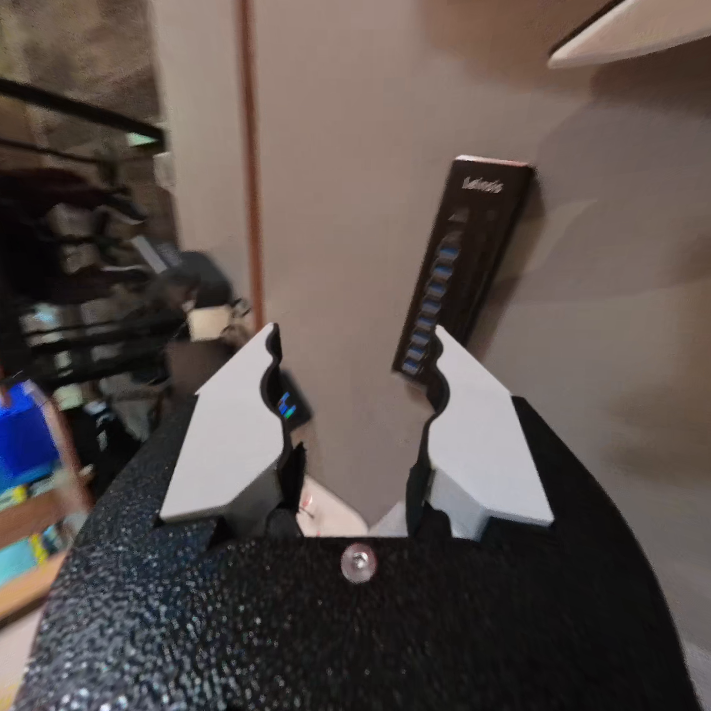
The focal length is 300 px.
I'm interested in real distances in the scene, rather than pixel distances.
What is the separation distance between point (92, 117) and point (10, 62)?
230.9 cm

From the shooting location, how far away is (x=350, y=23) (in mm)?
229

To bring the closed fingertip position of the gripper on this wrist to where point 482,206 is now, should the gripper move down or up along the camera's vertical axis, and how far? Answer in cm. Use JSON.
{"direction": "up", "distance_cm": 8.1}

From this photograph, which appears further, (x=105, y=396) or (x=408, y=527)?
(x=105, y=396)

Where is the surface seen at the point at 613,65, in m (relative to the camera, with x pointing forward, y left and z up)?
(0.161, -0.139, 0.156)

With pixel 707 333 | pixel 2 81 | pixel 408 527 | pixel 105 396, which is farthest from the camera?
pixel 105 396

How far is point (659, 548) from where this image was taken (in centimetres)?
20.6

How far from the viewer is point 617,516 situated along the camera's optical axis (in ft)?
0.198

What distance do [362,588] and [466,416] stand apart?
0.168 ft

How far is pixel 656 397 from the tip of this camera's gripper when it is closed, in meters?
0.196

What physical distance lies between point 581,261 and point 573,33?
0.146 meters

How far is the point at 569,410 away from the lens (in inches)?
8.49

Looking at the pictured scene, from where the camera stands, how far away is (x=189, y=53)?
0.331m

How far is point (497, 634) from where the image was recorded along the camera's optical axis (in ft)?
0.138

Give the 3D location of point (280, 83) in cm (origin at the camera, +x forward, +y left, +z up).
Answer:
(27.7, 6.9, 25.2)

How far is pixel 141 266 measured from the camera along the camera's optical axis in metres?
1.859

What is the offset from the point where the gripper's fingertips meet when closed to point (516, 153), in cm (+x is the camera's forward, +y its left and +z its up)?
(4.2, -10.4, 11.6)

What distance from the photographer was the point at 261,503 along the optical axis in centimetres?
6.8

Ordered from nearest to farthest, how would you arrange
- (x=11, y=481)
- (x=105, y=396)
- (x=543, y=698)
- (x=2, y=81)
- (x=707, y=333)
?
1. (x=543, y=698)
2. (x=707, y=333)
3. (x=2, y=81)
4. (x=11, y=481)
5. (x=105, y=396)

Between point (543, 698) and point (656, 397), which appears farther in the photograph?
point (656, 397)

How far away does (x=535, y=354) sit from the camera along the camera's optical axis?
0.219 metres

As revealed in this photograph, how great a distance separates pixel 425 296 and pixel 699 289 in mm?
151

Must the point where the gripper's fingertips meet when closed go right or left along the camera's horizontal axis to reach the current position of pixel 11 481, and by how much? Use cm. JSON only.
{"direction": "left", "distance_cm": 165.5}

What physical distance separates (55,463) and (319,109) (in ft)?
6.907

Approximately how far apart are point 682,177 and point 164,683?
268mm

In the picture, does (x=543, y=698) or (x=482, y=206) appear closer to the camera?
(x=543, y=698)

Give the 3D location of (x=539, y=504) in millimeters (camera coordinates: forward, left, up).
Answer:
(62, -38, -31)
